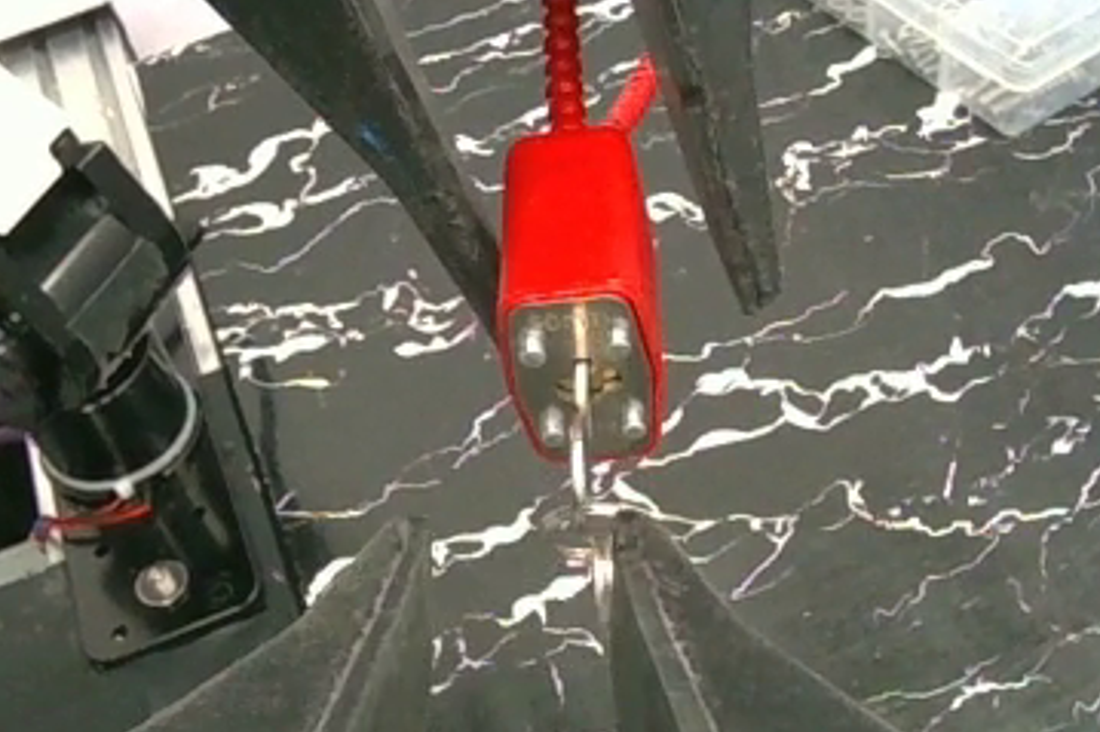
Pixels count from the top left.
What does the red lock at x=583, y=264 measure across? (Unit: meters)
Roughly 0.018 m.
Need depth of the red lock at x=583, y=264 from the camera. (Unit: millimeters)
157 mm or so.
